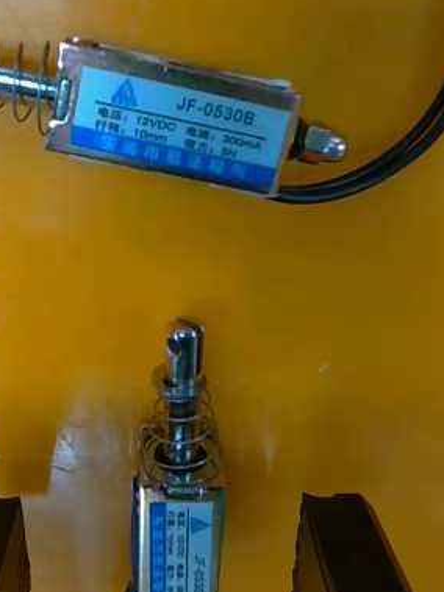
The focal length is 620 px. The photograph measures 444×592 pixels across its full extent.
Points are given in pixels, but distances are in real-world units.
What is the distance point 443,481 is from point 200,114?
87 mm

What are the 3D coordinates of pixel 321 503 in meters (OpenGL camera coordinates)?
(0.015, -0.032, -0.103)

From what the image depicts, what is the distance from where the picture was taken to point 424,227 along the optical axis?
3.92 inches

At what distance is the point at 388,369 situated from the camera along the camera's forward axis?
11.0cm

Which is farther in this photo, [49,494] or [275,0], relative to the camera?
[49,494]

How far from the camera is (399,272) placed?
0.336 ft

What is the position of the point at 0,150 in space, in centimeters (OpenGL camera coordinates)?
(-3.2, 2.1, -8.6)

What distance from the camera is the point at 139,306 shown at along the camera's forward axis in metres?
0.099

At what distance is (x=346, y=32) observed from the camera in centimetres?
8.5

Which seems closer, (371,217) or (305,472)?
(371,217)

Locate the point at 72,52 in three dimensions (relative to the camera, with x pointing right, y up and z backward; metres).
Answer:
(-0.018, 0.029, -0.069)

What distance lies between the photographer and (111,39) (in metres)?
0.081

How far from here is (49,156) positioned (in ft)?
0.286

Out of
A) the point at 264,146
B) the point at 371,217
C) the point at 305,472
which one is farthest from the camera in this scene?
the point at 305,472

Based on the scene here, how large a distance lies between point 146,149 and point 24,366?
47mm

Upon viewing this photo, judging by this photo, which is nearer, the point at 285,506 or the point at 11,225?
the point at 11,225

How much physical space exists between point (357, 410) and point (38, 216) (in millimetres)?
65

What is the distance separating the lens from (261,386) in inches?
4.29

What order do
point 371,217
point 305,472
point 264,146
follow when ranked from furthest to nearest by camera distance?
point 305,472, point 371,217, point 264,146

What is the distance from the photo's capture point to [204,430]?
0.102 meters

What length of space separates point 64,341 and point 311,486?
0.177 feet

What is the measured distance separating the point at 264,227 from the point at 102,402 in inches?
1.61
